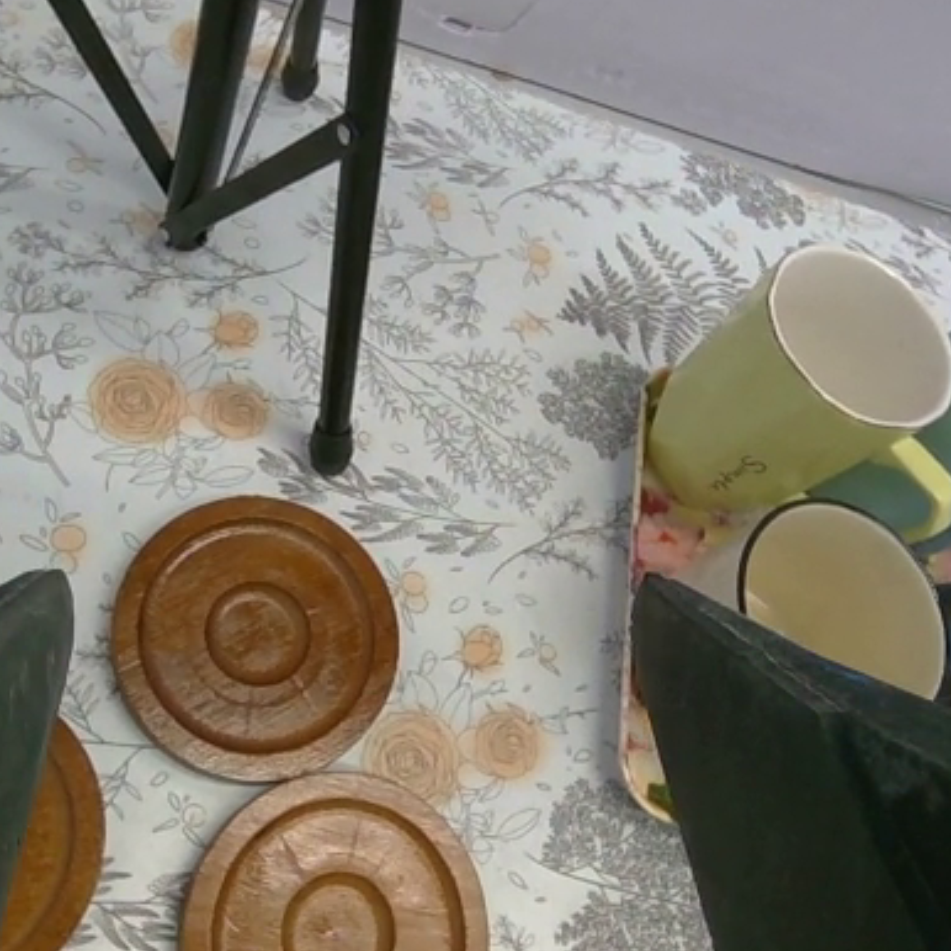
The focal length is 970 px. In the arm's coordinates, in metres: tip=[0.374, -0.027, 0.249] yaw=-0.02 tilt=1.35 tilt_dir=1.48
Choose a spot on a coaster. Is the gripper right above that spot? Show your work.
Coaster: at (252, 614)
Going straight down, the gripper lands at: (172, 800)
Error right in the image ≈ 0.023 m
Error up in the image ≈ 0.069 m
Image right, in the arm's axes = (cos(yaw), sin(yaw)) = (cos(-0.02), sin(-0.02)) = (1.000, -0.020)
Image up, in the arm's axes = (-sin(yaw), cos(yaw)) = (0.020, 1.000)
Move = error right * image right + error up * image up = 0.023 * (1.000, -0.020) + 0.069 * (0.020, 1.000) = (0.024, 0.069) m
Target = tip + move = (0.374, -0.027) + (0.024, 0.069) = (0.398, 0.042) m
Distance to move = sqrt(0.024^2 + 0.069^2) = 0.073 m
Lined up (within 0.02 m)? 0.073 >= 0.02, so no
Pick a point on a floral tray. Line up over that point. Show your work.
Floral tray: at (673, 533)
Going straight down, the gripper lands at: (172, 800)
Error right in the image ≈ 0.214 m
Error up in the image ≈ 0.126 m
Image right, in the arm's axes = (cos(yaw), sin(yaw)) = (cos(-0.02), sin(-0.02)) = (1.000, -0.020)
Image up, in the arm's axes = (-sin(yaw), cos(yaw)) = (0.020, 1.000)
Move = error right * image right + error up * image up = 0.214 * (1.000, -0.020) + 0.126 * (0.020, 1.000) = (0.217, 0.122) m
Target = tip + move = (0.374, -0.027) + (0.217, 0.122) = (0.591, 0.095) m
Distance to move = sqrt(0.217^2 + 0.122^2) = 0.249 m
Lined up before moving (within 0.02 m)? 0.249 >= 0.02, so no
